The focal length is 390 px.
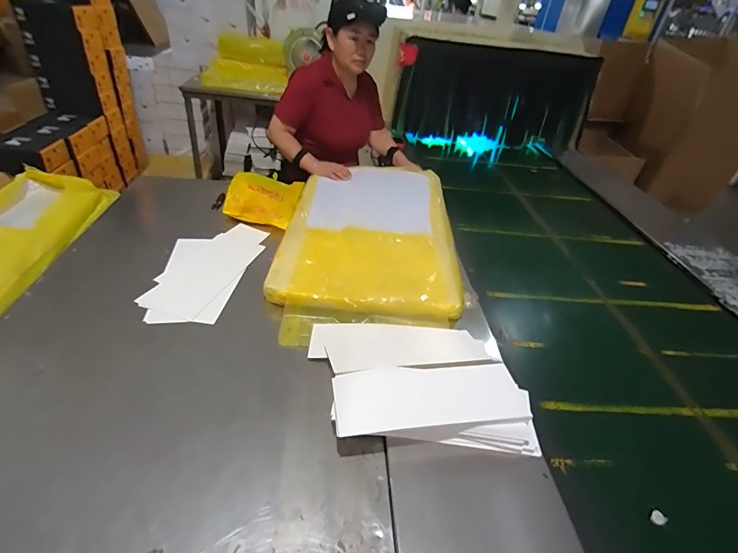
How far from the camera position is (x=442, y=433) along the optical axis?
63.8 cm

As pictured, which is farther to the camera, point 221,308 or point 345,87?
point 345,87

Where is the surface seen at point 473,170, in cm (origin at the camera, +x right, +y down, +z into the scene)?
(58.2, -59.4, 216.4)

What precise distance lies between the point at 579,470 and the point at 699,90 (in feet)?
7.83

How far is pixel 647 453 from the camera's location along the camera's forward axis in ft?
2.34

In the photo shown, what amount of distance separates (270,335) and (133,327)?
286mm

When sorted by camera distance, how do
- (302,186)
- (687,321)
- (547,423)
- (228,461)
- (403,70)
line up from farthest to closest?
1. (403,70)
2. (302,186)
3. (687,321)
4. (547,423)
5. (228,461)

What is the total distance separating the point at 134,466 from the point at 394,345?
19.48 inches

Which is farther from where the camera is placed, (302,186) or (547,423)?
(302,186)

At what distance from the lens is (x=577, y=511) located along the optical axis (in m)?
0.62

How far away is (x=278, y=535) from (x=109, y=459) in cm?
29.5

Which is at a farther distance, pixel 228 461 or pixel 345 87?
pixel 345 87

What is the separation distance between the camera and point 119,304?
858 millimetres

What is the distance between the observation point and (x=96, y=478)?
57.7cm

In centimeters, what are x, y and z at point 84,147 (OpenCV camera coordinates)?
(-167.0, -75.7, 227.2)

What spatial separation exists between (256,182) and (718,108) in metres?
2.35

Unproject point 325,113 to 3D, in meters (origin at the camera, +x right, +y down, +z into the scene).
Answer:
(-0.161, -0.611, 1.448)

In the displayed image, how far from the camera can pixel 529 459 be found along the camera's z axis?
655 mm

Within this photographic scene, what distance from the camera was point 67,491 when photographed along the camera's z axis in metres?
0.56

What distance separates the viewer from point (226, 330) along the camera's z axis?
2.724 feet

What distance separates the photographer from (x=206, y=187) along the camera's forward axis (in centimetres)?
132.4

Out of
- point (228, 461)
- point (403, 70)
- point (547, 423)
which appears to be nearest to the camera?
point (228, 461)

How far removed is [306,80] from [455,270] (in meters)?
0.89
